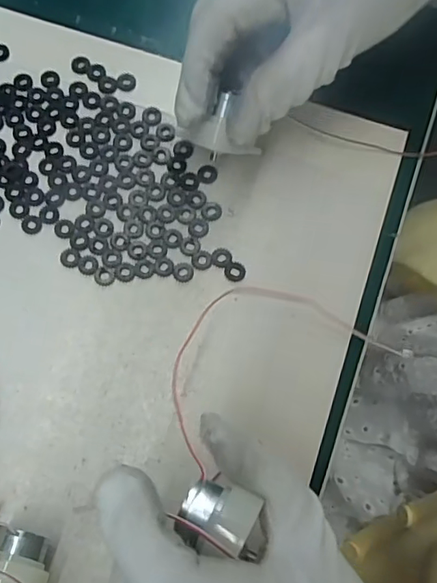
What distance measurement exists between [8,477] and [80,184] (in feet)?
0.52

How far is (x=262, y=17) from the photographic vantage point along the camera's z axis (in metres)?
0.24

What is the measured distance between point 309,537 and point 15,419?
0.466ft

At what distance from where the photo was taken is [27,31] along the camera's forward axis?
0.30 metres

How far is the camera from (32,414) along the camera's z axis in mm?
218

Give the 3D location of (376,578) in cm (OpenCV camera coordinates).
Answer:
(10.0, 18.6, 30.5)

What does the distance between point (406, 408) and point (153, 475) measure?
205mm

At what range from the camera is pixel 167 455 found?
220 millimetres

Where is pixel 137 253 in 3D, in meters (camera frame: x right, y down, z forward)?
(-0.044, -0.019, 0.257)

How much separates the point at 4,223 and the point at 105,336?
0.271 feet

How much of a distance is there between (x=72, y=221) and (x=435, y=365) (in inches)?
8.38

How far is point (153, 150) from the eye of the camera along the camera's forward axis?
280 mm

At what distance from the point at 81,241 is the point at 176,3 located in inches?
6.31

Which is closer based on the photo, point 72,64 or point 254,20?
point 254,20

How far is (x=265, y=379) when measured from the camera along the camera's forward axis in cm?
24.3

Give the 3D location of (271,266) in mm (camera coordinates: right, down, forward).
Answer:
(25, -11, 263)

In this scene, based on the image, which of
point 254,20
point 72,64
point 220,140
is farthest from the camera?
point 72,64

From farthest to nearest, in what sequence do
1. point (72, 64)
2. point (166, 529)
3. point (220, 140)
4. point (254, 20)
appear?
point (72, 64) → point (220, 140) → point (254, 20) → point (166, 529)

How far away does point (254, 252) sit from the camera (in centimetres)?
26.6

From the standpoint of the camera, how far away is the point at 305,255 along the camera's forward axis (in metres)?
0.27

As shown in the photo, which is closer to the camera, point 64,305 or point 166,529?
point 166,529

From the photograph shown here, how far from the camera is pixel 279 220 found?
276 mm

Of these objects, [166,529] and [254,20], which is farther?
[254,20]
